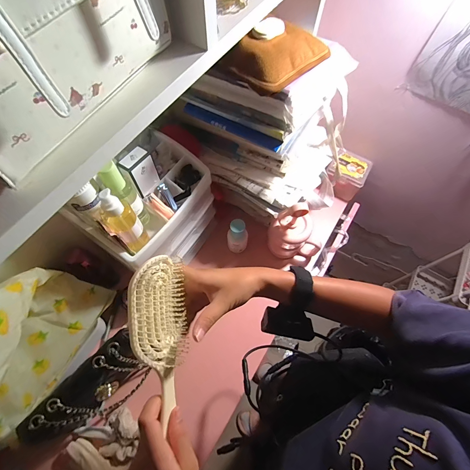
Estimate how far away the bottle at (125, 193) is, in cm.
44.8
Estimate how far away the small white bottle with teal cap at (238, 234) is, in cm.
67.8
